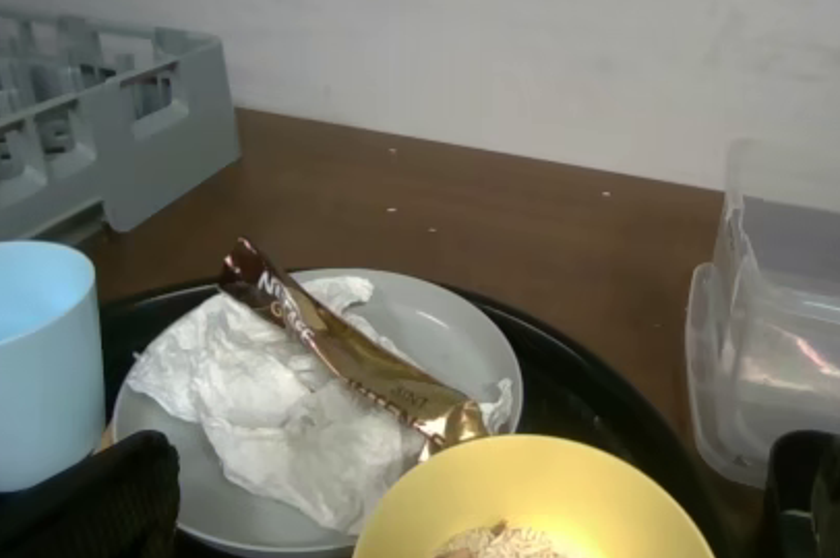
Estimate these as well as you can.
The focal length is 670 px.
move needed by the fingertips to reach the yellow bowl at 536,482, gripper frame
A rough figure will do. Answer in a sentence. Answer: To land the fingertips on the yellow bowl at 536,482, translate the gripper 2 cm right, 12 cm down and 12 cm forward.
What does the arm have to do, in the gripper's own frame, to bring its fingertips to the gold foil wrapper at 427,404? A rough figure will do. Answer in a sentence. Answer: The TCP reaches the gold foil wrapper at 427,404 after a tool-frame translation of 3 cm left, 13 cm down and 17 cm forward.
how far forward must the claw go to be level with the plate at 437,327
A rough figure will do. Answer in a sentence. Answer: Along the tool axis, the plate at 437,327 sits beyond the tool tip by 25 cm.
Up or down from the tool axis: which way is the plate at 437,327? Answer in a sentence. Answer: To aim directly at the plate at 437,327, the end effector must shift, in its own frame, down.
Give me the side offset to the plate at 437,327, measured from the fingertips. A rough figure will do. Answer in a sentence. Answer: Measured left/right from the fingertips, the plate at 437,327 sits 3 cm left.
